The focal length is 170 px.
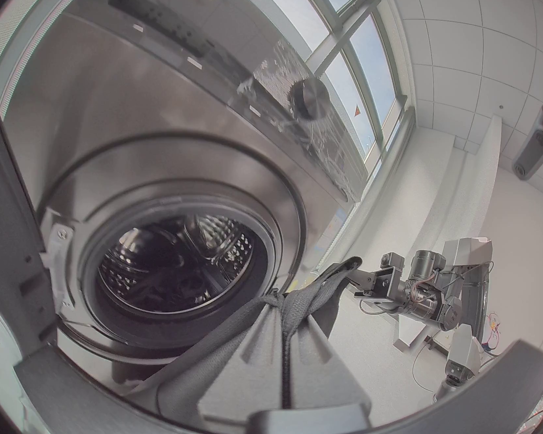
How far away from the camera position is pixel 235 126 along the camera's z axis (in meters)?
0.165

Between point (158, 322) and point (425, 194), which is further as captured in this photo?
point (425, 194)

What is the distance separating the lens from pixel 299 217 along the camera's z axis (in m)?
0.308

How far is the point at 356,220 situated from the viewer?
2.050 meters

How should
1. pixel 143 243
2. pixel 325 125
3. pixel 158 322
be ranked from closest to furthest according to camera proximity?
pixel 325 125, pixel 158 322, pixel 143 243

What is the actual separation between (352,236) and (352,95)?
1622 mm

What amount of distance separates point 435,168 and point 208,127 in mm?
2854

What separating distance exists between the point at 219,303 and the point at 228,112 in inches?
15.52

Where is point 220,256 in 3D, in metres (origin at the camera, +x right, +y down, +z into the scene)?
(-0.192, 0.147, 0.618)

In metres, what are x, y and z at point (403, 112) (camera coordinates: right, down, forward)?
(1.915, -1.517, 1.793)

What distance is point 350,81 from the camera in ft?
3.650

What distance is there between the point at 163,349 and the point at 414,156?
9.965ft

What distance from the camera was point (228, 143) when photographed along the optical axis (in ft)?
0.568

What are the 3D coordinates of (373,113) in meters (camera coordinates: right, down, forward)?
(1.106, -1.133, 1.478)

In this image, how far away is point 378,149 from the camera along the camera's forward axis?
1884 mm

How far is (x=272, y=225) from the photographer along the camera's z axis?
284 millimetres

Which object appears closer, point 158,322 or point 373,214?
point 158,322

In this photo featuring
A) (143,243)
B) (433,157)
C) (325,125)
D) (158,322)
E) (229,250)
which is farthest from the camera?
(433,157)

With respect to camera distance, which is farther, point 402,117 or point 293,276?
point 402,117

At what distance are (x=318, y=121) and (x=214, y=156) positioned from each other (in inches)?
5.98

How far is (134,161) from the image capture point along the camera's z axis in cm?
13.3

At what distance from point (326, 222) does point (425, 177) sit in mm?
2498

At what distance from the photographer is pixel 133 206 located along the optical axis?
147 mm
